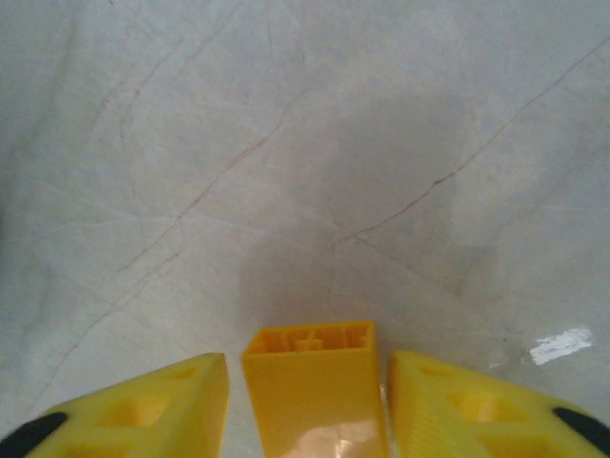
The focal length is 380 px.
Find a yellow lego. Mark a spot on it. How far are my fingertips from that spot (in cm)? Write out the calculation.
Where the fingertips would meet: at (306, 371), depth ≈ 9.3 cm
Yellow lego: at (312, 381), depth ≈ 8.4 cm
Ahead = object depth − fingertip depth = 8.4 − 9.3 = -0.9 cm
Right of the fingertips ≈ 0.1 cm
Down from the fingertips ≈ -0.1 cm
Total distance = √(ahead² + right² + down²) = √((-0.9)² + 0.1² + (-0.1)²) = 0.9 cm
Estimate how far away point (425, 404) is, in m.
0.065
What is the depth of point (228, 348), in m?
0.107
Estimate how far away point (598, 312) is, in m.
0.083
